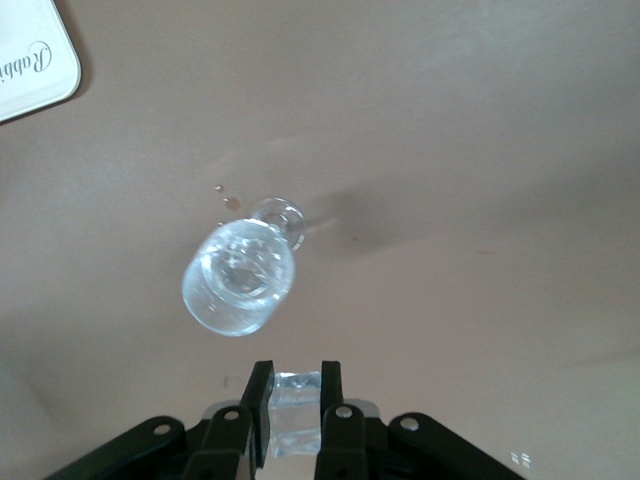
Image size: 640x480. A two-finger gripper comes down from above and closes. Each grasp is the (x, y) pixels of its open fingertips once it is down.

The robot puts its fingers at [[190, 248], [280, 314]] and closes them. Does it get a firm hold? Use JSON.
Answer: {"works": true}

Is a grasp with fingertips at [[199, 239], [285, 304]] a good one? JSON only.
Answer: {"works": true}

